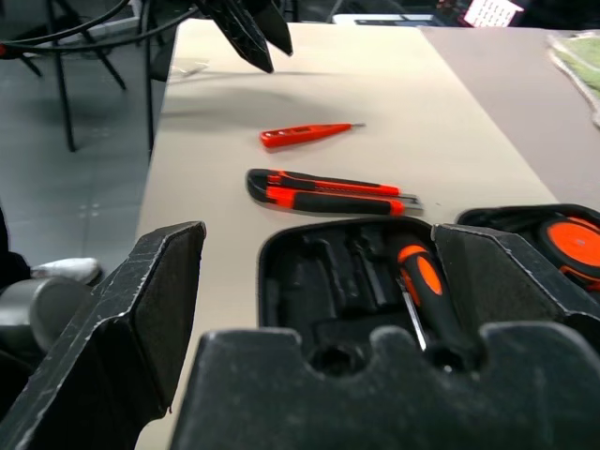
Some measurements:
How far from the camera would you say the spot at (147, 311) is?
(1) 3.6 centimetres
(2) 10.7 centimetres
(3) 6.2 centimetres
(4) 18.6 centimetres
3

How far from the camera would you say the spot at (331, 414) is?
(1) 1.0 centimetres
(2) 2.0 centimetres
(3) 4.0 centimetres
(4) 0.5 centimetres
3

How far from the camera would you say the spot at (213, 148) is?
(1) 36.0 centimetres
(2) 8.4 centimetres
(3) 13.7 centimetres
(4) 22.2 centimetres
1

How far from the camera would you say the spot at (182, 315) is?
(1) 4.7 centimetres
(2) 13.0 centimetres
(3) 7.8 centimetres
3

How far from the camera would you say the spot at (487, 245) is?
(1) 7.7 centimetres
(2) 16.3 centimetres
1

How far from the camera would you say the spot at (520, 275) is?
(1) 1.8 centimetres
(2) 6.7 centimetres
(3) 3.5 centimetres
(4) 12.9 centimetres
2

